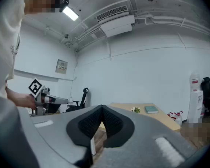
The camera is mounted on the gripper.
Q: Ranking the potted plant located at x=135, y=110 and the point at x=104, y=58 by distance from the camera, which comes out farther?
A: The point at x=104, y=58.
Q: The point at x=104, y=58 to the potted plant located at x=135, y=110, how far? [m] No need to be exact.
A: Around 1.61 m.
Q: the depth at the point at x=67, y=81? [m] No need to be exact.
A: Around 2.02 m.
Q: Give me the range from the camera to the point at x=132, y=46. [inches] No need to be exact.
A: Around 51 in.
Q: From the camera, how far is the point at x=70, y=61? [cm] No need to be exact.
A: Around 205 cm.
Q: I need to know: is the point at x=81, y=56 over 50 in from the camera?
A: Yes.
